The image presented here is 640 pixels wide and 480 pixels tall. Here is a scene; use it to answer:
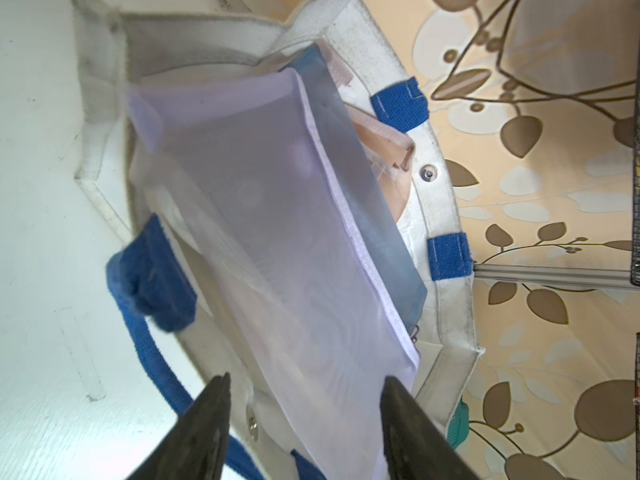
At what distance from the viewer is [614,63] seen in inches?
12.00

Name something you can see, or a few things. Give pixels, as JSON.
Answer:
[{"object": "lilac mesh pencil pouch", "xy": [255, 215]}]

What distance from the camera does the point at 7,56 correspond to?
0.212 m

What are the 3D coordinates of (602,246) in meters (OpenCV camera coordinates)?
(0.564, 0.011, 0.571)

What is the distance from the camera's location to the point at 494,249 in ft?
2.380

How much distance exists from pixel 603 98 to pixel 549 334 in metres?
0.555

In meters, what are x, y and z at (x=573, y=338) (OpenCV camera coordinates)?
(0.582, 0.212, 0.653)

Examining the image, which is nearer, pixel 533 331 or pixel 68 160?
pixel 68 160

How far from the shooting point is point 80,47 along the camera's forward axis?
0.270 ft

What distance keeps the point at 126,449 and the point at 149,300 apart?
0.289m

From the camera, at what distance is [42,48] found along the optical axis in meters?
0.226

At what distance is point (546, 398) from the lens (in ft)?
2.111

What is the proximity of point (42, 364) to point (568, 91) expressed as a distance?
62.2 cm

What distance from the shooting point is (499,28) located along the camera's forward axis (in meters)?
0.308

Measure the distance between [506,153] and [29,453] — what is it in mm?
669

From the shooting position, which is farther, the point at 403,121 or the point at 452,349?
the point at 452,349

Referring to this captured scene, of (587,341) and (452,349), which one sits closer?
(452,349)

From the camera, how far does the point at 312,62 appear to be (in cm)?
18.0
